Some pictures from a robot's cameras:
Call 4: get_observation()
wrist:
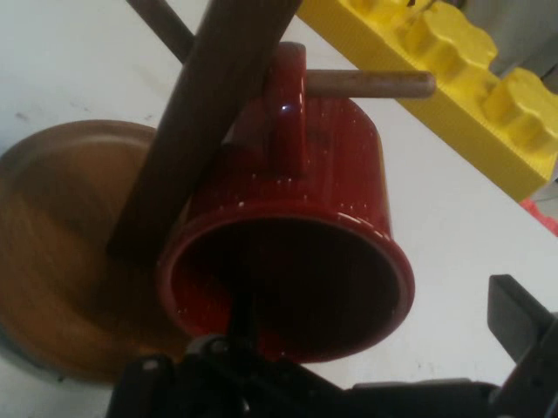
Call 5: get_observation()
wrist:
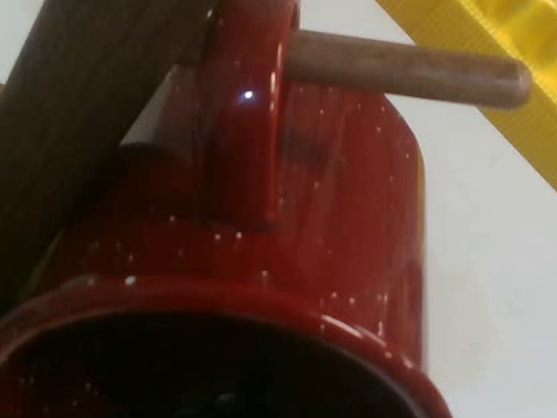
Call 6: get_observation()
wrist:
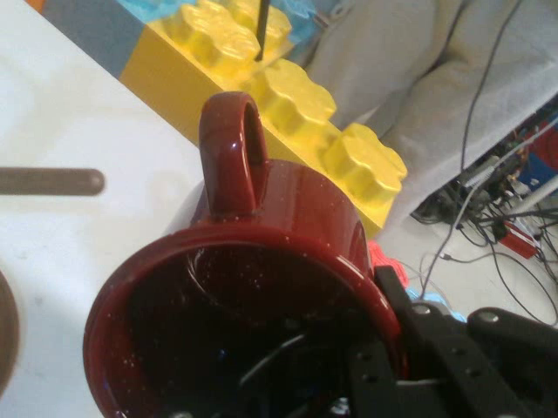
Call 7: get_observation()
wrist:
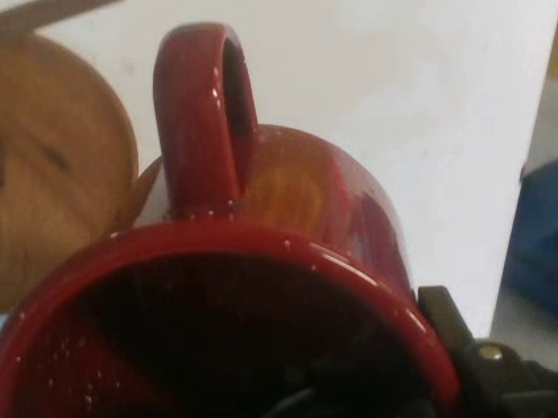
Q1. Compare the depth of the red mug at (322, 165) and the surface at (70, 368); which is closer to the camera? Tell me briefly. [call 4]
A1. The red mug at (322, 165) is the nearer one.

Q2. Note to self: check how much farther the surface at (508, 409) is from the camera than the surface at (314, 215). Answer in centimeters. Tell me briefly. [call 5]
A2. Depth difference is 18.5 cm.

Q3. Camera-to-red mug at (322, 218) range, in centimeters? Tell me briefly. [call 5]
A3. It's about 15.6 cm away.

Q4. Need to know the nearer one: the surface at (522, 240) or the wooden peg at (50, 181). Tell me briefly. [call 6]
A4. That would be the wooden peg at (50, 181).

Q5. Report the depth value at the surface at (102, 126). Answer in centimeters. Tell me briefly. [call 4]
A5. Around 29.1 cm.

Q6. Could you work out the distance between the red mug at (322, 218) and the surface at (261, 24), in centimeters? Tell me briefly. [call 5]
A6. I get 3.9 cm.

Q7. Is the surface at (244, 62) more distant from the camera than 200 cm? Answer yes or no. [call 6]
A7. no

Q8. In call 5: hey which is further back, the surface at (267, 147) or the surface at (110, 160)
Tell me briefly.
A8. The surface at (110, 160) is further.

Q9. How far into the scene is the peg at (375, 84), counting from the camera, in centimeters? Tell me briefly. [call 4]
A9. The camera is 18.1 cm from the peg at (375, 84).

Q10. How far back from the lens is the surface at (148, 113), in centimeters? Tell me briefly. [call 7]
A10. About 42.0 cm.

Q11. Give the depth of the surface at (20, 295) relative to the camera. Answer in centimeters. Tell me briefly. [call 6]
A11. It's 31.3 cm away.

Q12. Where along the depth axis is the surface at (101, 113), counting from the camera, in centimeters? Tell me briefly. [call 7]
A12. Around 40.0 cm.

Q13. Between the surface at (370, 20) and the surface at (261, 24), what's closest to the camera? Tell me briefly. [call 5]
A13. The surface at (261, 24) is closer.

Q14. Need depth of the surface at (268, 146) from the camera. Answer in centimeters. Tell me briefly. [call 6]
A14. About 78.7 cm from the camera.

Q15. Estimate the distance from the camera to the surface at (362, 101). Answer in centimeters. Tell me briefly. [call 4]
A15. About 46.4 cm.

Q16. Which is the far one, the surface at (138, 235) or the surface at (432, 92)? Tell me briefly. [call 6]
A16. Farther: the surface at (432, 92)

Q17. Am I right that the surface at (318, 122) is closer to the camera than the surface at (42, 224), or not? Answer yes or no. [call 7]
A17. no

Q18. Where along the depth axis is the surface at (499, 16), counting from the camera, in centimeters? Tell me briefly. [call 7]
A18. It's roughly 48.8 cm from the lens.

